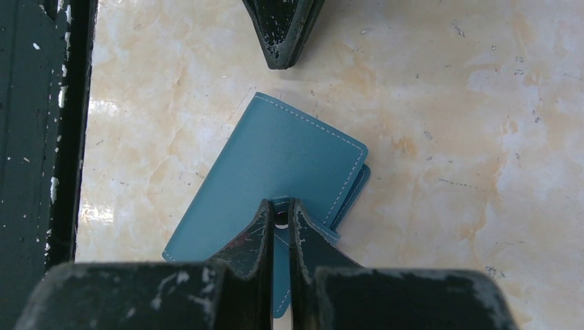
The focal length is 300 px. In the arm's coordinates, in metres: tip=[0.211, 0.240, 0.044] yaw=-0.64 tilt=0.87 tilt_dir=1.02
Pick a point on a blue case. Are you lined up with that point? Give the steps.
Blue case: at (288, 157)
Going straight down, the gripper lands at: (291, 200)
Error right in the picture ≈ 0.002 m
Error up in the picture ≈ 0.025 m
Picture right, in the arm's axes = (cos(yaw), sin(yaw)) = (cos(-0.64), sin(-0.64)) = (0.802, -0.597)
Picture up, in the arm's axes = (-sin(yaw), cos(yaw)) = (0.597, 0.802)
Move = error right × picture right + error up × picture up = 0.002 × (0.802, -0.597) + 0.025 × (0.597, 0.802) = (0.017, 0.019) m
Goal = tip + move = (0.211, 0.240) + (0.017, 0.019) = (0.228, 0.259) m
Length of the move = √(0.017² + 0.019²) = 0.025 m
Lined up (within 0.02 m)? 0.025 ≥ 0.02, so no
